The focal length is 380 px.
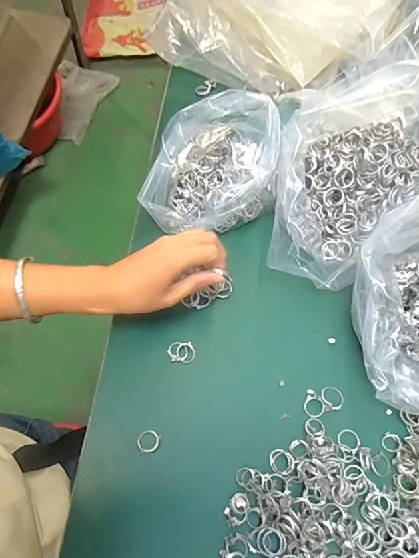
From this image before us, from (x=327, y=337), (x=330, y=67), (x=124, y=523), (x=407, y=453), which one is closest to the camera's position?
(x=124, y=523)

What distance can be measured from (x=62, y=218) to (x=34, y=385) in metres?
0.567

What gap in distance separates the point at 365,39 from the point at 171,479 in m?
0.629

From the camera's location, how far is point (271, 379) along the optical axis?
1.298 ft

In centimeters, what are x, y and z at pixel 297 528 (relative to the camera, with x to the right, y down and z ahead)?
(7.7, 22.4, 31.6)

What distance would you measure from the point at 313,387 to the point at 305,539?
0.142m

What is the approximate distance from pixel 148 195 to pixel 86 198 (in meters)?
0.983

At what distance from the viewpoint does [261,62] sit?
590 mm

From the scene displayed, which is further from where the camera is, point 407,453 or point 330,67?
point 330,67

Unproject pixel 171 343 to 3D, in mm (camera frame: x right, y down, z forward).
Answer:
(-41, 72, 398)

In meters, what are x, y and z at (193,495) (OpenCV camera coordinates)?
(-0.016, 0.206, 0.335)

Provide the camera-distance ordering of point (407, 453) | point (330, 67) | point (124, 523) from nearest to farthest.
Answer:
point (124, 523), point (407, 453), point (330, 67)

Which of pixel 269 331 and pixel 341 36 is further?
pixel 341 36

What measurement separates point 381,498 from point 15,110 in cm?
140.4

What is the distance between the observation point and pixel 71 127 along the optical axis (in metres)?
1.508

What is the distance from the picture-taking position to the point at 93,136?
1.499 m

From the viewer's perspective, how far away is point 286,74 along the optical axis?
1.912ft

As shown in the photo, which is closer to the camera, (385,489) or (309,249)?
(385,489)

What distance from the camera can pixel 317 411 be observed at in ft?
1.243

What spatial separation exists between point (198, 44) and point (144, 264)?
372mm

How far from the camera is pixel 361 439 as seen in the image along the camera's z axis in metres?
0.370

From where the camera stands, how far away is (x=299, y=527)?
0.315m

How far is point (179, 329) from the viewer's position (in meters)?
0.407
